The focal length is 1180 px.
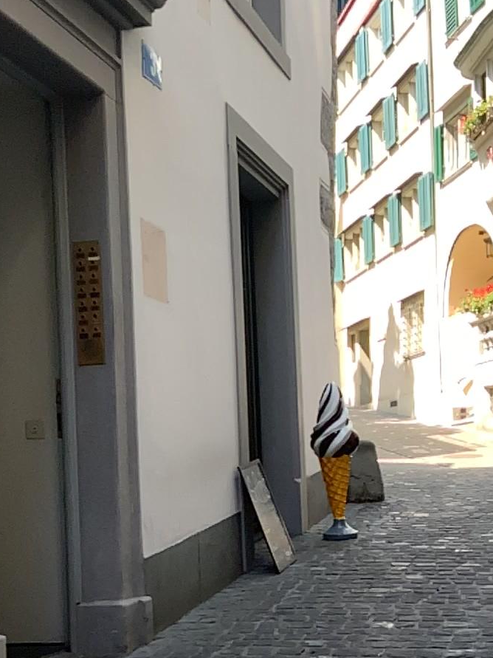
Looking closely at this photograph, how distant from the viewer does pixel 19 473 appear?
4952mm

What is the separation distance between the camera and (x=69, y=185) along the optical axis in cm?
504

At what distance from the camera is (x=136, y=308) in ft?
16.5

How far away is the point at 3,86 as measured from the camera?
15.6 ft

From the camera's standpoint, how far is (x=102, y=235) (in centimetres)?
495
